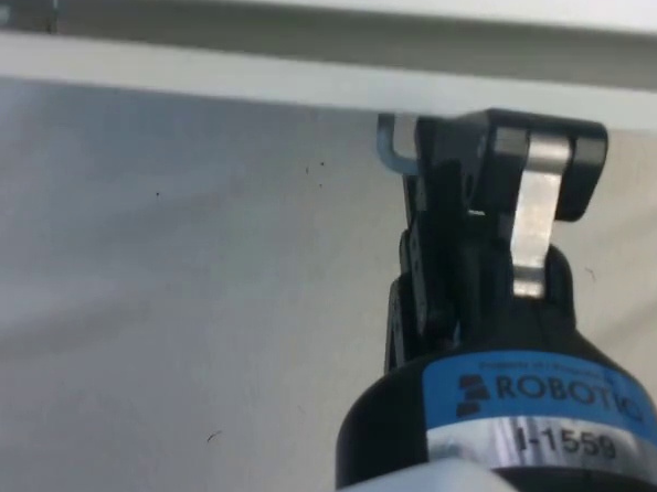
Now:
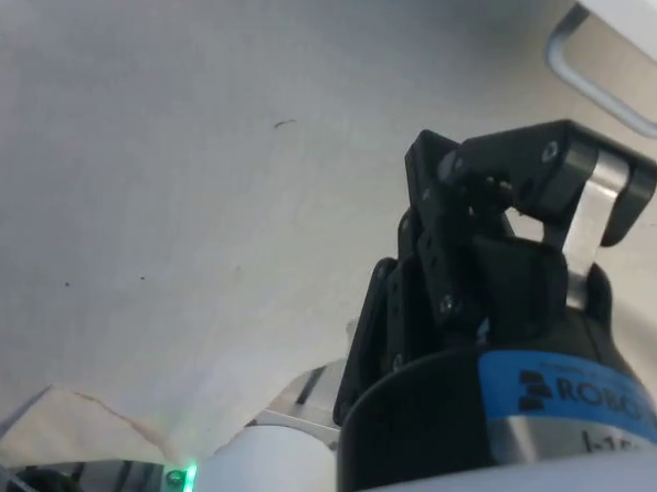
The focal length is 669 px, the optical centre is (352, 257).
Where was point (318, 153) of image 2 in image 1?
[249, 448]
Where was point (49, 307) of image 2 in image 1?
out of view
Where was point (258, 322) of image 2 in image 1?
out of view
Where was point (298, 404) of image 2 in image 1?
out of view
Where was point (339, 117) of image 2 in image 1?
[254, 417]
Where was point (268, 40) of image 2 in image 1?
[179, 384]
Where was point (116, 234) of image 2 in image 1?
out of view
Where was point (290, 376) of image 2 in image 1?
out of view
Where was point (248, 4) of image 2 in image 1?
[155, 367]
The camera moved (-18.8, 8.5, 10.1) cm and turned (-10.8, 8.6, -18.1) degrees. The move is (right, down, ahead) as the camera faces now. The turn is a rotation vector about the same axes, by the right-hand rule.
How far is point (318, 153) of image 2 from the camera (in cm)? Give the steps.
Same point in image 1: (249, 448)
Lens distortion: small
Corrected for the turn = (249, 448) rotated by (10.8, -8.6, 18.1) degrees = (113, 267)
Parallax in x = 113 - 318 = -205 px
Pixels from centre = 113 - 352 = -239 px
Depth = (focal length · move right - pixels from centre · move ahead) / parallax = (669 · (-18.8) - (-239) · 10.1) / (-205) = (-12577.2 - (-2413.9)) / (-205) = -10163.3 / (-205) = 49.6 cm
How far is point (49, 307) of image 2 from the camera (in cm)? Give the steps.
Same point in image 1: out of view, so can't triangulate
Depth by eye ≈ 54.8 cm
